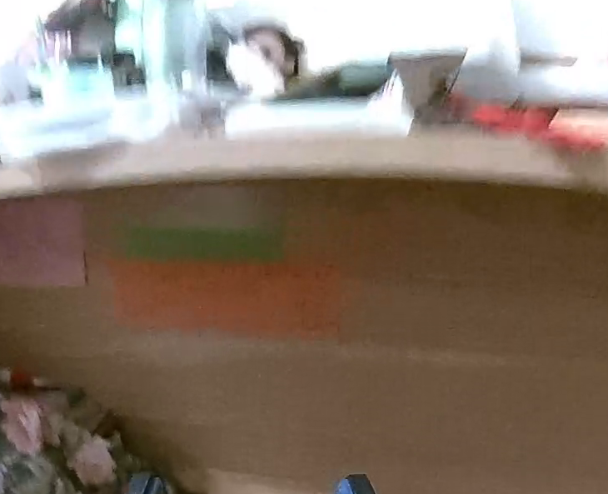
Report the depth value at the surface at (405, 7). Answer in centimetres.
Approx. 32.8 centimetres.
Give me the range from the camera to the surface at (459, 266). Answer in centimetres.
Approx. 38.7 centimetres.
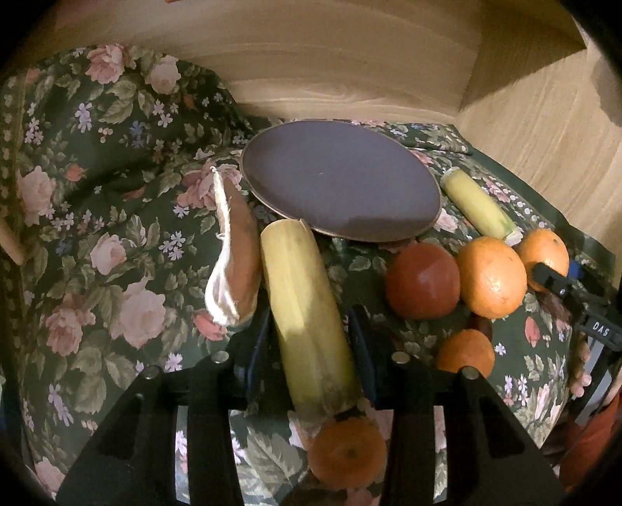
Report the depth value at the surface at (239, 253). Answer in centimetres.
Approx. 11.3 centimetres.
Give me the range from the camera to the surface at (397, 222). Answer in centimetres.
Approx. 18.5 centimetres.
